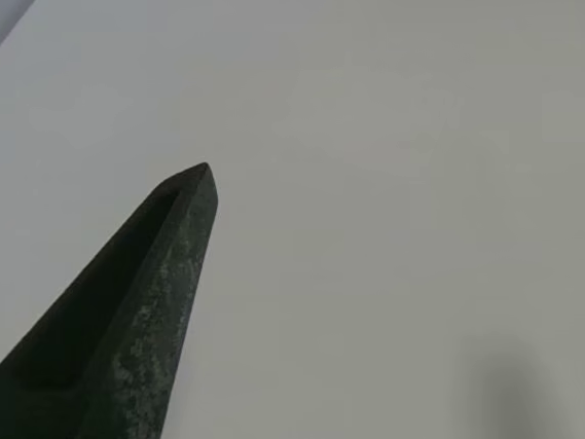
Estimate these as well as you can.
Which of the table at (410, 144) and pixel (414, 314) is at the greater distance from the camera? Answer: table at (410, 144)
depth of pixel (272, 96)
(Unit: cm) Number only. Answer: 32.2
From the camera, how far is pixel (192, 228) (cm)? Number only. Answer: 11.4
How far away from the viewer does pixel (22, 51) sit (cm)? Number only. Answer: 41.7
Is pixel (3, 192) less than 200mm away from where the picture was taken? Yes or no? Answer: No.
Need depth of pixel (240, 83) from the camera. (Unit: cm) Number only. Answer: 33.6
